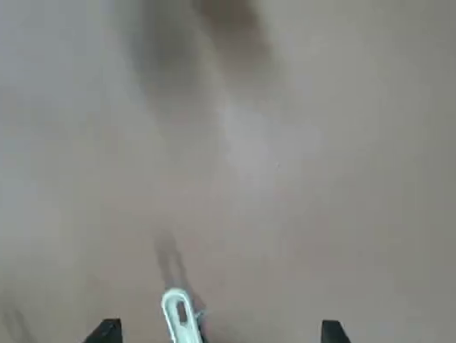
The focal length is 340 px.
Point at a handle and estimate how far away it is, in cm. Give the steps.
Location: (181, 321)
Opposite edges: (173, 342), (199, 335)
Span in pixels = sqrt((199 - 173)**2 + (342 - 335)**2) = 27 px
True span ~ 3.3 cm
Depth = focal length * true span / span in pixels = 340 * 3.3 / 27 = 41.6 cm
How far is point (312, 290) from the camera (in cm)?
45.3
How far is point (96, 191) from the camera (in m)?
0.480
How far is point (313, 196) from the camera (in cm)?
46.3
